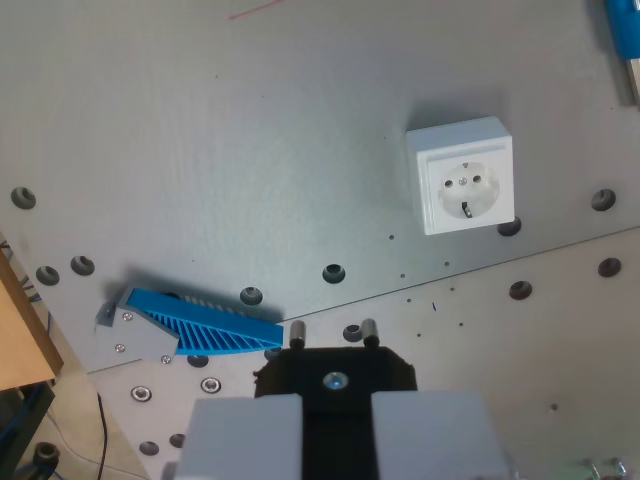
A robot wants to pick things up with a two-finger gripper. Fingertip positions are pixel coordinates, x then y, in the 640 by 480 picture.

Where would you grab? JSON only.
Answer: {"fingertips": [[398, 182], [518, 163]]}

